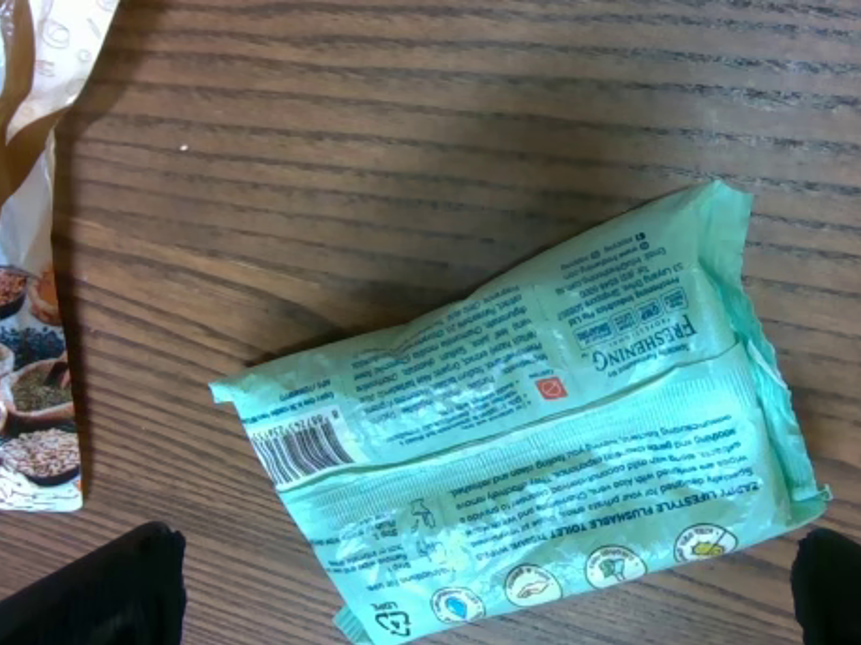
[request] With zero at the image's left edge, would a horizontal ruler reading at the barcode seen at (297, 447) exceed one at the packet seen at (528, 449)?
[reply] No
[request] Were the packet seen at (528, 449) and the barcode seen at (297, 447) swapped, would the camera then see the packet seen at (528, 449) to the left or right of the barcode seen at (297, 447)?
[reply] Left
